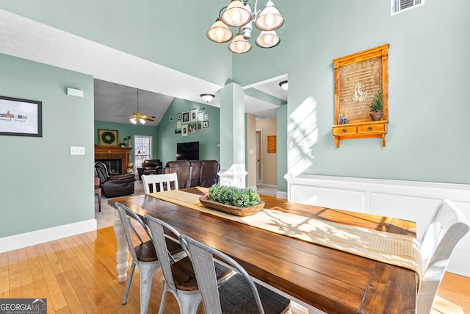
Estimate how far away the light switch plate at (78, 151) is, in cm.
299.6
